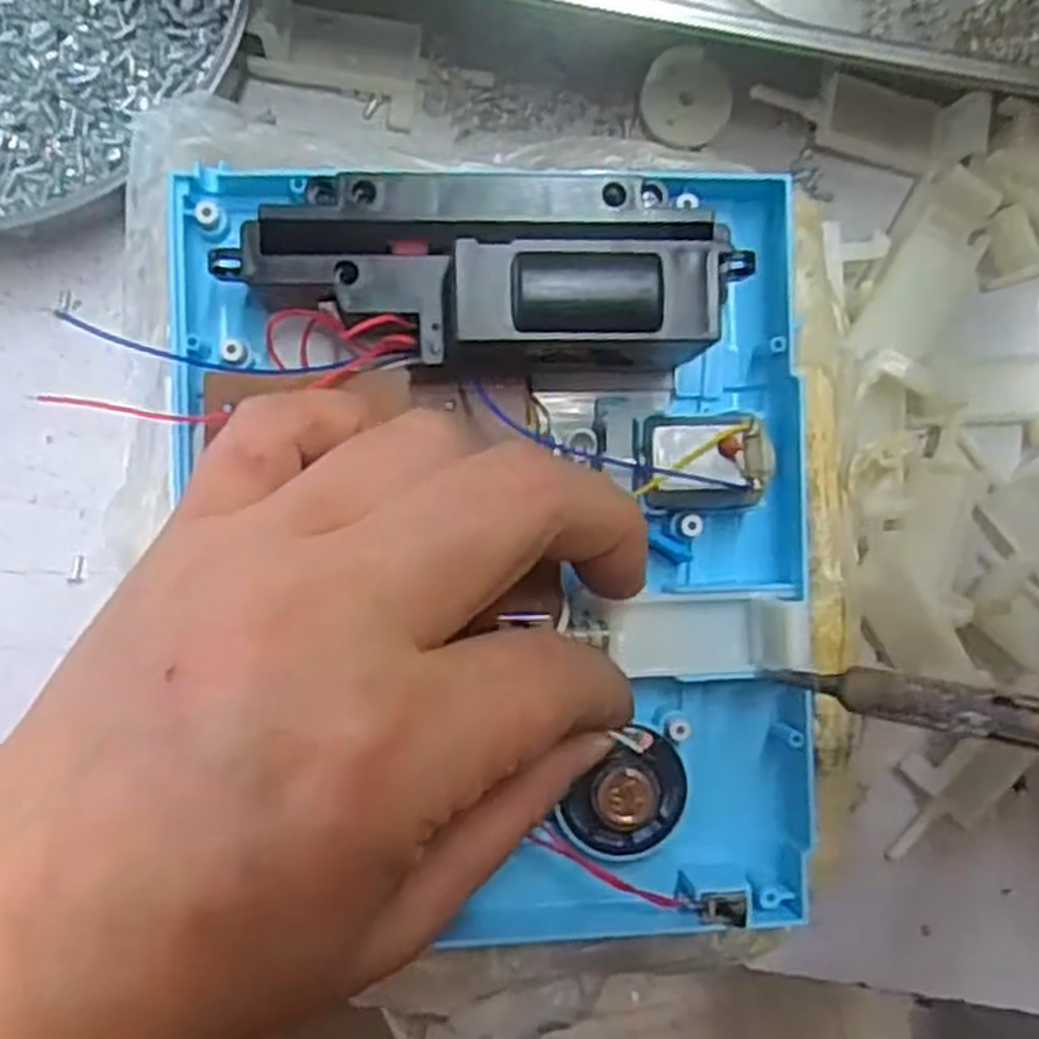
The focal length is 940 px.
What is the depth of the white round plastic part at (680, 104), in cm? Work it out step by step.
Edge pixels: (685, 45), (685, 149)
Physical size: about 2.7 cm
Apparent size = 149 - 45 = 104 px
Distance from the camera = focal length * physical size / apparent size = 940 * 2.7 / 104 = 24.4 cm
